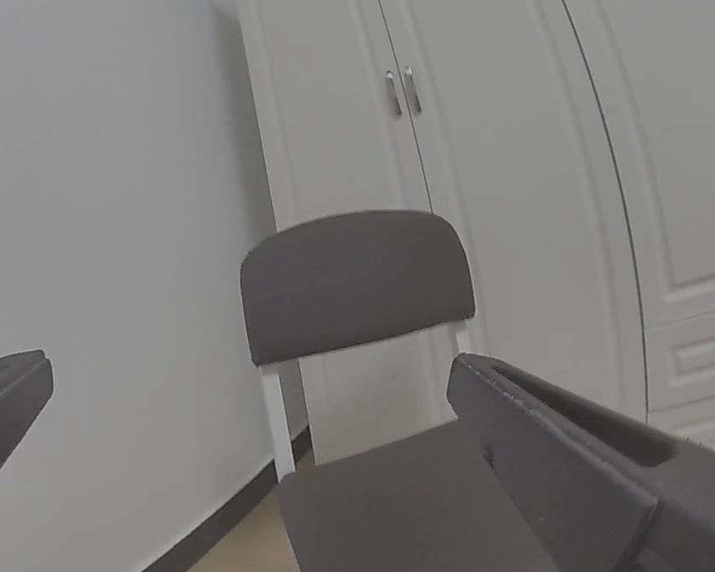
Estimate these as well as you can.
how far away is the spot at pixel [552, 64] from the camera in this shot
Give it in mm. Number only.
853
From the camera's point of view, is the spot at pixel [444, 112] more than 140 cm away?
no
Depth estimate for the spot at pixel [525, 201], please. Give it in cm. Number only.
93.8
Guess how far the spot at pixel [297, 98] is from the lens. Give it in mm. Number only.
1042
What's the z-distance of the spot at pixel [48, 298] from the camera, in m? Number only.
0.724
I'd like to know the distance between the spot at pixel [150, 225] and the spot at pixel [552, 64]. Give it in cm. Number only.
98.3
